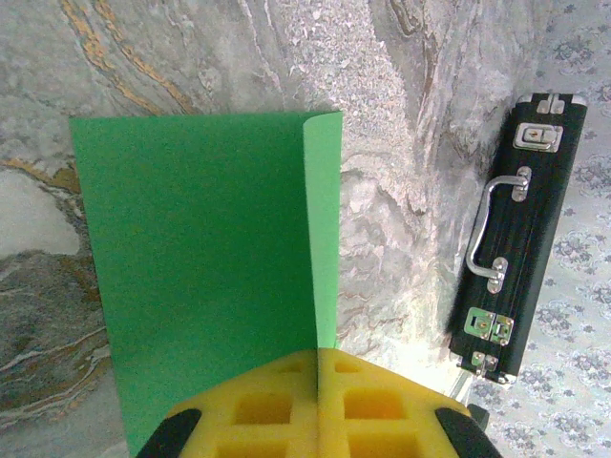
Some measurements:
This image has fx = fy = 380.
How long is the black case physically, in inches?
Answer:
It comes to about 11.4 inches.
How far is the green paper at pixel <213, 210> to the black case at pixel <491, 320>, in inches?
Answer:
Straight line: 14.4 inches.
